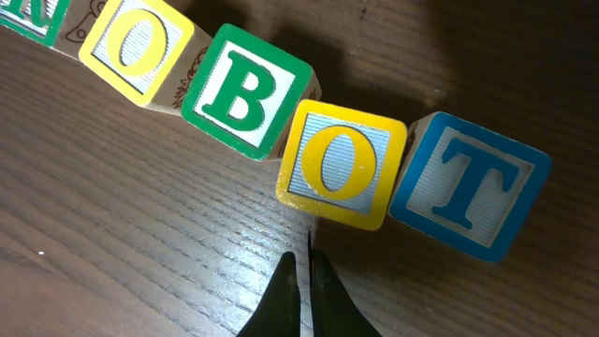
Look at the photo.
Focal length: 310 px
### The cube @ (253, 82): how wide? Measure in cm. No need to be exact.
That'd be about 3 cm.

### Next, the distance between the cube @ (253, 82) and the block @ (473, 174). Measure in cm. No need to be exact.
Best guess: 6 cm.

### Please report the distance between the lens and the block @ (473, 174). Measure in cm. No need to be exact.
I'd estimate 8 cm.

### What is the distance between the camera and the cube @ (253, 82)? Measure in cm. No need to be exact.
Close to 8 cm.

